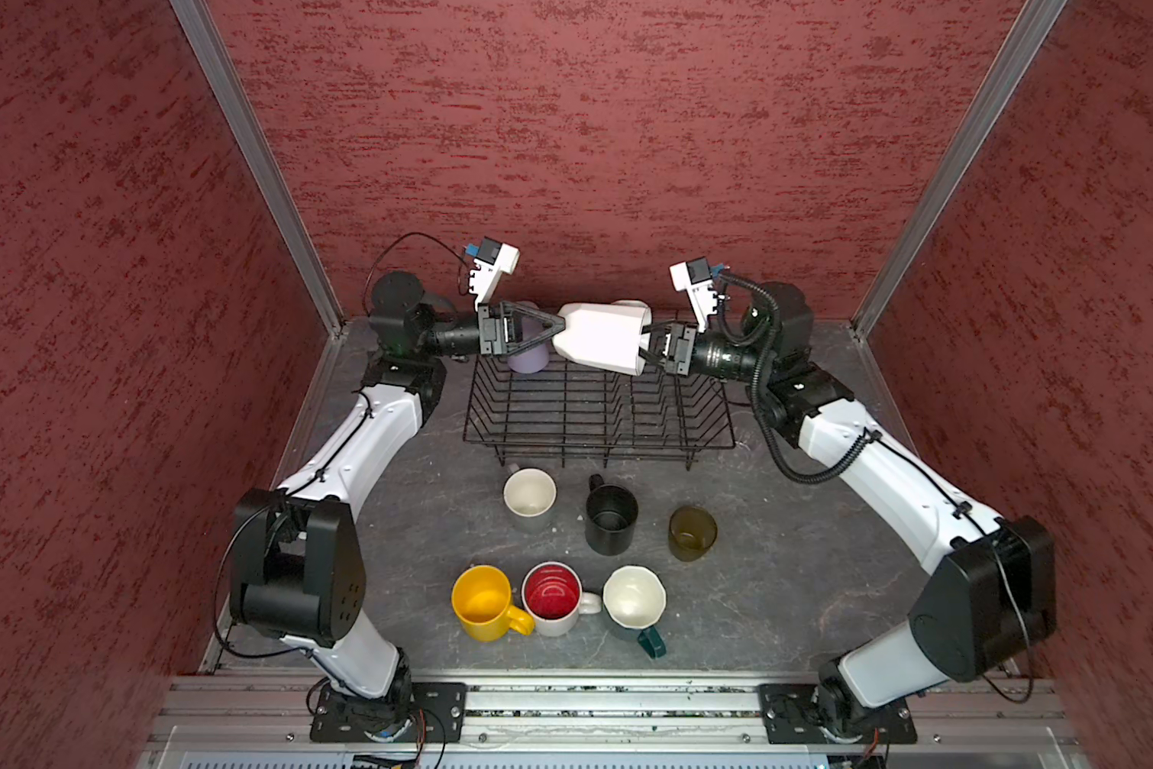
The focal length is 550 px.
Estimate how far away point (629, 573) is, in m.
0.771
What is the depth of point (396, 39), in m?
0.824
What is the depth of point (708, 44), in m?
0.825
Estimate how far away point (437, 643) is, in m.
0.813
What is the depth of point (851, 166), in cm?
98.9
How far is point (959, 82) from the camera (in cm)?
88.2
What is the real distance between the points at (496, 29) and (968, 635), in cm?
91.0
